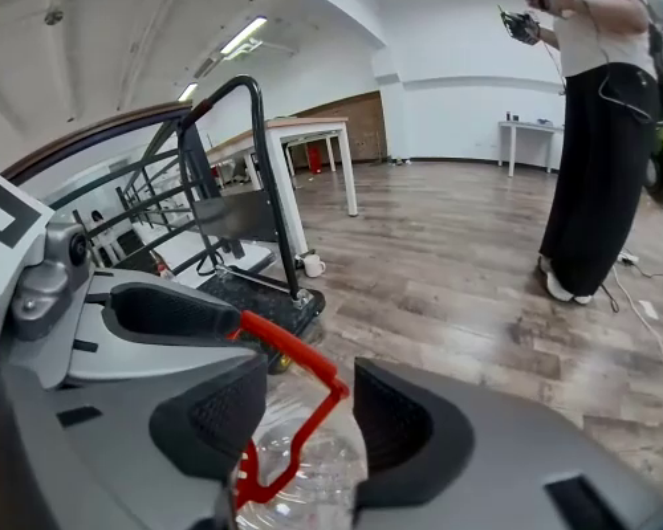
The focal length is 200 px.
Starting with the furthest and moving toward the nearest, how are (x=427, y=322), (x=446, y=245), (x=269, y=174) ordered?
(x=446, y=245), (x=427, y=322), (x=269, y=174)

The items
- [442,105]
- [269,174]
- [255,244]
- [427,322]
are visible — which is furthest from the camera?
[442,105]

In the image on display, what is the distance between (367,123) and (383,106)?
0.514m

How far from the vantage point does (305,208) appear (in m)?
2.032

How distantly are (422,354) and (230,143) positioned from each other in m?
1.284

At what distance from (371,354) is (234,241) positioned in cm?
92.7

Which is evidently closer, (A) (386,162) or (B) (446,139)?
(B) (446,139)

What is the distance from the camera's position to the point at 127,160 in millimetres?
3508

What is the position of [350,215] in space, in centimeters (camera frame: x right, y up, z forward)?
(16.6, 41.6, 165.9)

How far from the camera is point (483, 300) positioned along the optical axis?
2.401 ft

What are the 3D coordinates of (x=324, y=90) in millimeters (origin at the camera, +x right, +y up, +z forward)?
(-49, 3658, 3407)

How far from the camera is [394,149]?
3.462 m

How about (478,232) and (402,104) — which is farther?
(402,104)

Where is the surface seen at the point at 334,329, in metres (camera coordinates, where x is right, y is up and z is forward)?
(0.015, -0.243, 0.740)

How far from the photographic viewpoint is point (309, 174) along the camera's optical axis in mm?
4065

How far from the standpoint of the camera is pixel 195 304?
0.398 ft

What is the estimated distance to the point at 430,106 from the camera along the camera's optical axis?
2.785 meters

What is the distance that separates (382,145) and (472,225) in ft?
10.614

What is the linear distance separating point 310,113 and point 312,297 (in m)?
4.811

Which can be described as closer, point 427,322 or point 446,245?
point 427,322

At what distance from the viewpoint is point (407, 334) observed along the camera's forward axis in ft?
2.218

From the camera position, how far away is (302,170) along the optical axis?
15.255 ft

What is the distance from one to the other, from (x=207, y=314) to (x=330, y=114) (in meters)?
4.871
